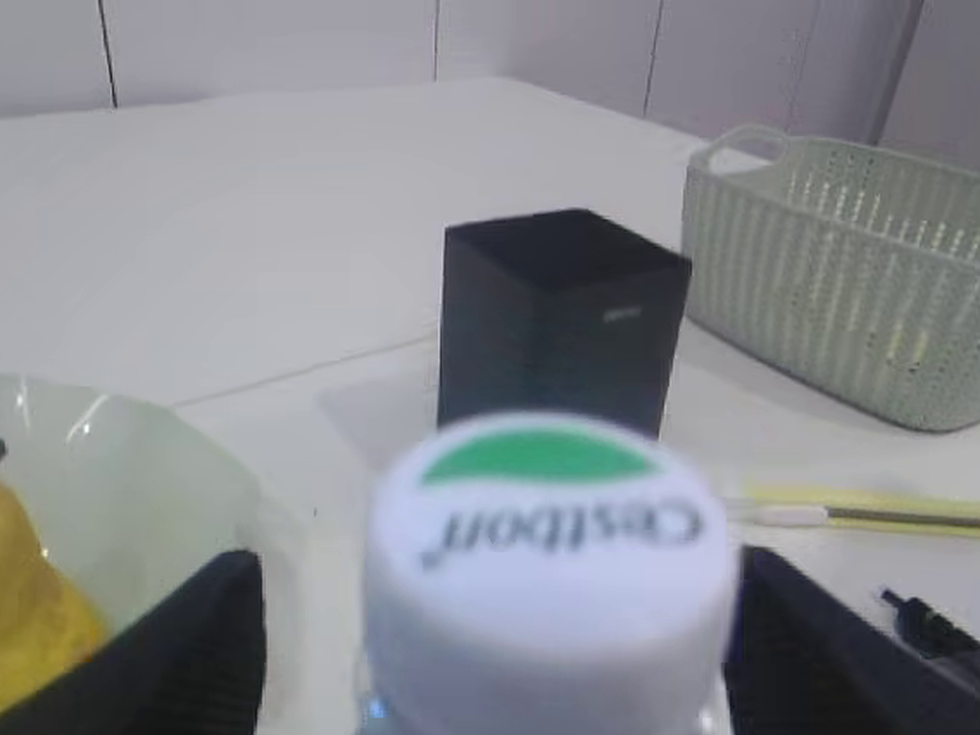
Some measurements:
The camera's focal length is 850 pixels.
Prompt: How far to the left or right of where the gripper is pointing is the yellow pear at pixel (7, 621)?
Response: left: 11.9 centimetres

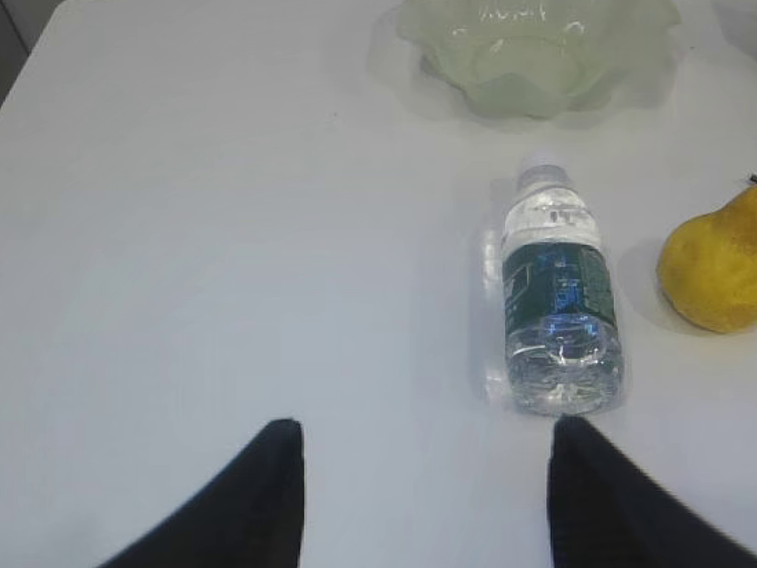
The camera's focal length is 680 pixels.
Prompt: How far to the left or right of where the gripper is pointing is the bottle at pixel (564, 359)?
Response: right: 7.2 centimetres

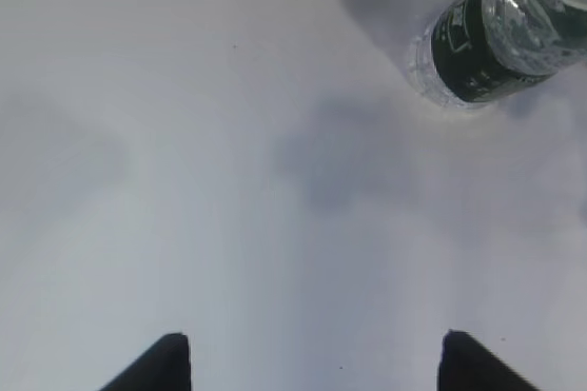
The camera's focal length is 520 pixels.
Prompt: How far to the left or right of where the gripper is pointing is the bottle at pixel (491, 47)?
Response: right: 8.4 centimetres

